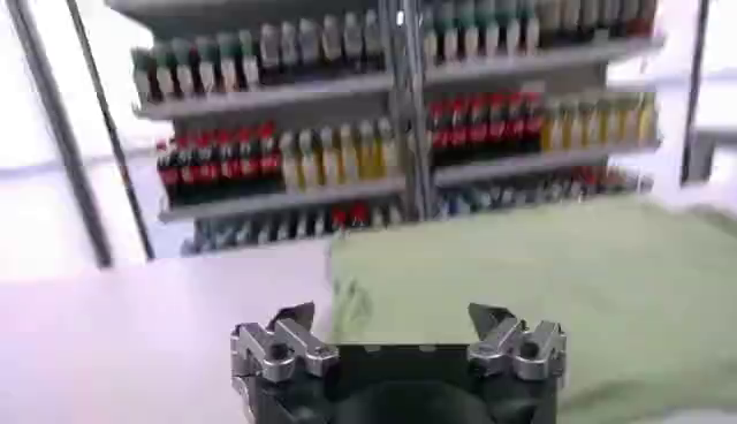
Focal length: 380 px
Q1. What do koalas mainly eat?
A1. Eucalyptus leaves

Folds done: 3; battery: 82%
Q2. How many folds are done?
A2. 3 folds

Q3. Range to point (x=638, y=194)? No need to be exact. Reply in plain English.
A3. Seen from the camera, point (x=638, y=194) lies at a depth of 0.71 m.

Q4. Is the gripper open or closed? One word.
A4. Open

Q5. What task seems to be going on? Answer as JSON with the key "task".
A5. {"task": "handling a piece of fabric"}

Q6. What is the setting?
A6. It is a bright indoor space with a pale table in front of shelves stocked with bottles.

